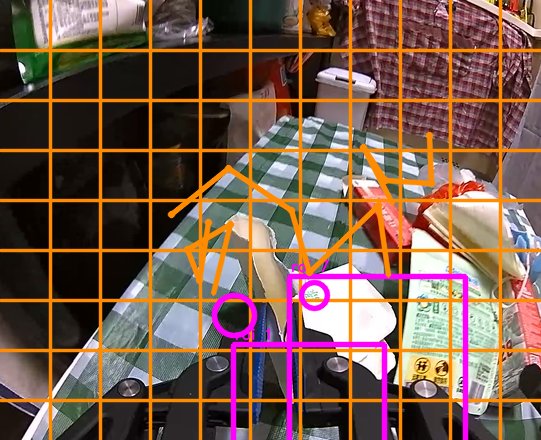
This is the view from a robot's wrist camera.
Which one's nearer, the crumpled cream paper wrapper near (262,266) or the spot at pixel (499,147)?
crumpled cream paper wrapper near (262,266)
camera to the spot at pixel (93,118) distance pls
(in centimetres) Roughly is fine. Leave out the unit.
14
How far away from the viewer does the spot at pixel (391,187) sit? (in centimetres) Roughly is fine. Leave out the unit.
35
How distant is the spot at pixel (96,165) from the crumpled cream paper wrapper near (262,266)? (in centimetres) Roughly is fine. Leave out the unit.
31
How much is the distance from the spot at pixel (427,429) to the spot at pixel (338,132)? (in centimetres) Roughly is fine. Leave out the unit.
49
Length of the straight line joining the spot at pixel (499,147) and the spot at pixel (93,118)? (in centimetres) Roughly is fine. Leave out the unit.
130
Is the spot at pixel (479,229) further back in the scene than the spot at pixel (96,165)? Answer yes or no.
no
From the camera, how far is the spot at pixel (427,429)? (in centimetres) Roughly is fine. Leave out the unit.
5
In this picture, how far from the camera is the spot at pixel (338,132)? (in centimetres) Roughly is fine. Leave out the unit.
48
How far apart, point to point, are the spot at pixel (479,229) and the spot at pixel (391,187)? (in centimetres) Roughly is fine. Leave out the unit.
18
